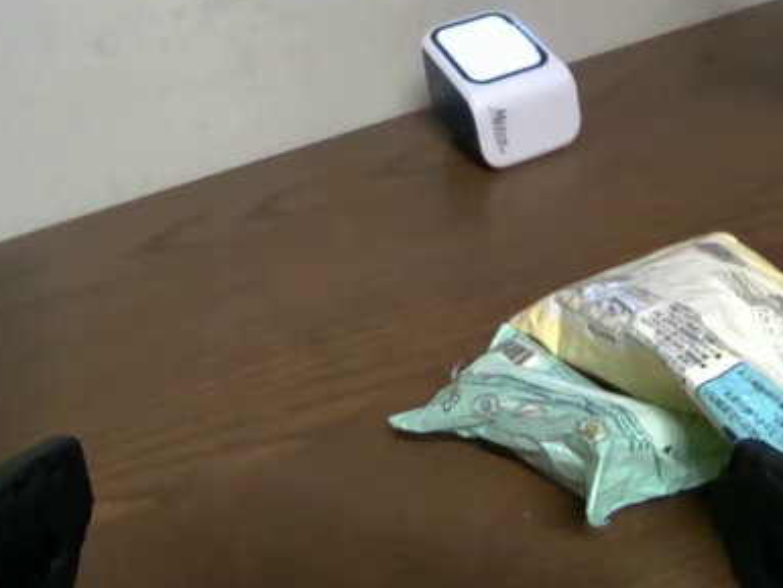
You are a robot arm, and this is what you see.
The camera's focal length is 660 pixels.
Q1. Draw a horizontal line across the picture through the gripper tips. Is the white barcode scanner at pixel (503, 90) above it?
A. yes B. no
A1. A

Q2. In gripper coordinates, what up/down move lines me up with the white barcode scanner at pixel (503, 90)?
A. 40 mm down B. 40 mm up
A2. A

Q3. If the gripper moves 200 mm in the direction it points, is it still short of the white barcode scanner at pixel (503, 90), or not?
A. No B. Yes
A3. B

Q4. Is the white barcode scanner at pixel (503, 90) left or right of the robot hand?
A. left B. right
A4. B

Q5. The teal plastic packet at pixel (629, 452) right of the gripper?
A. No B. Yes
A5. B

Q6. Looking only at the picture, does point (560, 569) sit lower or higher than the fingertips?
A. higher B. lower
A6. B

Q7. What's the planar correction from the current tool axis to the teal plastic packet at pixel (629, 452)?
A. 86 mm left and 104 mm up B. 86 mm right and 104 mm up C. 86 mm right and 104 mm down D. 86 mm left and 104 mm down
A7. C

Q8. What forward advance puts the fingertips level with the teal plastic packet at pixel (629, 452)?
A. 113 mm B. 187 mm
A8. A

